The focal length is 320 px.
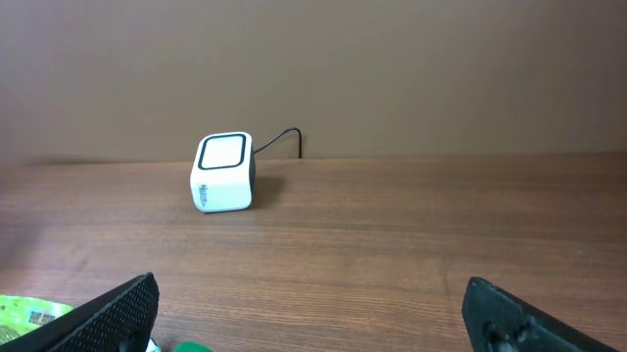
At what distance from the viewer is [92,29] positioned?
585 mm

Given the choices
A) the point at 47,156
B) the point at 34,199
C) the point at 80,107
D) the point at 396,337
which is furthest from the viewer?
the point at 47,156

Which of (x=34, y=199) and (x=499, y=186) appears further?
(x=34, y=199)

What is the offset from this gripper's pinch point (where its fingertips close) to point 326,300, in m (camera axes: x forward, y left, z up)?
(0.222, -0.016, -0.091)

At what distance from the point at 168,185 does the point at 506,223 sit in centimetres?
54.5

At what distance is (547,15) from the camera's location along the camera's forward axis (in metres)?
0.467

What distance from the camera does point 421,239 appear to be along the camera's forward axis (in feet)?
1.271

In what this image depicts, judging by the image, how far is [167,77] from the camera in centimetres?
60.7

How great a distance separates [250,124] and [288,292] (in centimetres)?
38.3

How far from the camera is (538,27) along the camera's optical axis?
0.476m

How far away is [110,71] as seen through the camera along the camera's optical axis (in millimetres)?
621

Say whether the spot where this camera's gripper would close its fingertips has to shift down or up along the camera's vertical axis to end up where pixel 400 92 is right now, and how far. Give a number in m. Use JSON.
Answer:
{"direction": "up", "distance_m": 0.179}

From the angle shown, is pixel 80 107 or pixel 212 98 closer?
pixel 212 98

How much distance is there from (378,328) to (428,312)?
0.166ft

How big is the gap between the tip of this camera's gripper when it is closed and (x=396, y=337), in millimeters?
221

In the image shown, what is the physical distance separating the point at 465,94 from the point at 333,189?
0.279m

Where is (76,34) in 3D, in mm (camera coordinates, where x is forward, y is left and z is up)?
(594, 441, 266)

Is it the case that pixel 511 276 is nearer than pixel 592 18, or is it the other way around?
pixel 511 276

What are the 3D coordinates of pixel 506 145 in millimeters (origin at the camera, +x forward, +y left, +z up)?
(568, -352, 54)

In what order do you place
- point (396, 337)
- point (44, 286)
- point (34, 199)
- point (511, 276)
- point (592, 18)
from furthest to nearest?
1. point (34, 199)
2. point (592, 18)
3. point (44, 286)
4. point (511, 276)
5. point (396, 337)

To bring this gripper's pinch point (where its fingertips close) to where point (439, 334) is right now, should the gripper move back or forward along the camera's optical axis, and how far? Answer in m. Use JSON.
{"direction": "forward", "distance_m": 0.177}

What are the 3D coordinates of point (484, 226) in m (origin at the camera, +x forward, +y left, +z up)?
(0.398, -0.219, -0.065)

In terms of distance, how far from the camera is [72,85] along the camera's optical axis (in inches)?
25.54

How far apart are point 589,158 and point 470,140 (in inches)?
7.40

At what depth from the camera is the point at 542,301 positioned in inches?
11.53

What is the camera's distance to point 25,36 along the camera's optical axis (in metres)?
0.613

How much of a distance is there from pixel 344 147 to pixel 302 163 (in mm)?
88
